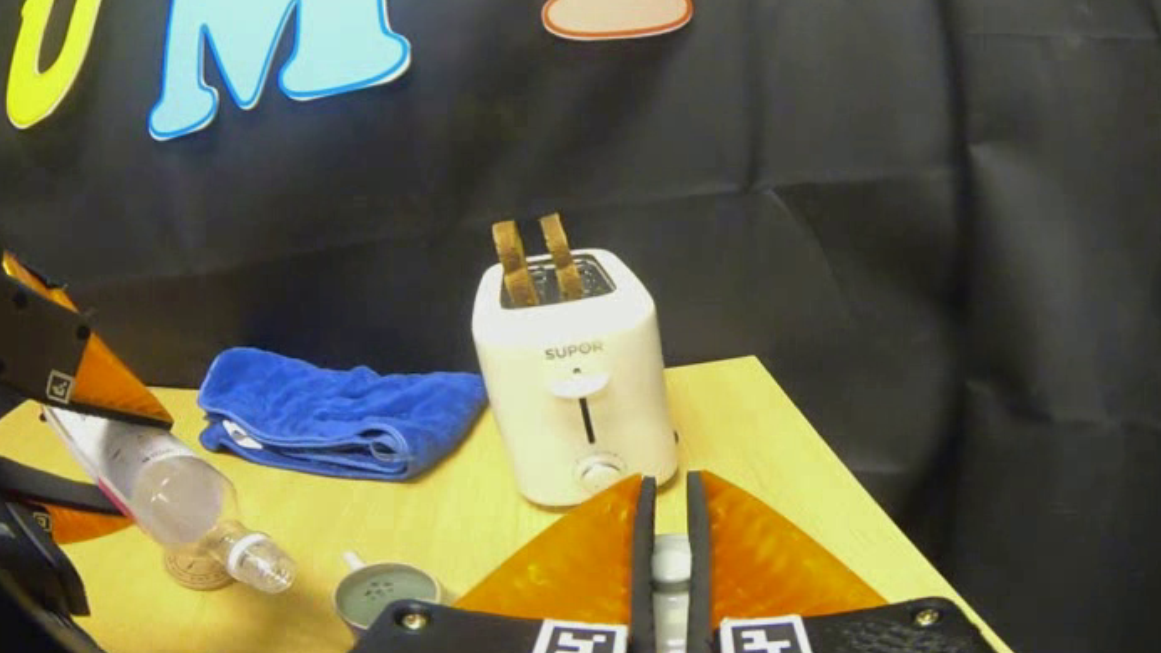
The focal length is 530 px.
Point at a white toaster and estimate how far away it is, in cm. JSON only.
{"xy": [568, 349], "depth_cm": 32.9}
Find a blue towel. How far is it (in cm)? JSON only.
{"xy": [315, 421], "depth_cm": 42.8}
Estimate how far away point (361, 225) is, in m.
0.500
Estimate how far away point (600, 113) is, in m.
0.543
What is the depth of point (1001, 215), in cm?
43.2
